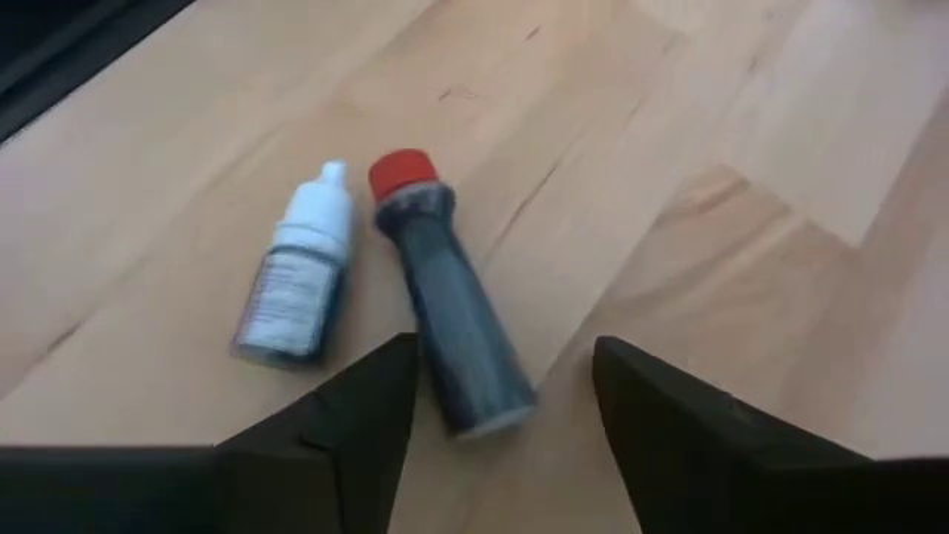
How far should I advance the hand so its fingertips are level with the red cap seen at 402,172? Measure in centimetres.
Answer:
around 1.2 centimetres
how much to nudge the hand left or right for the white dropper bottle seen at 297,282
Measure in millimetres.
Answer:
45 millimetres to the left
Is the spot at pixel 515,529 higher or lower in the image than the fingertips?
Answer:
lower
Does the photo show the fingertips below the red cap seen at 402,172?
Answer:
yep
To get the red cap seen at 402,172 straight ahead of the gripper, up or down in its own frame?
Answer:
up
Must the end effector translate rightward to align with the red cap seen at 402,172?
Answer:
nope
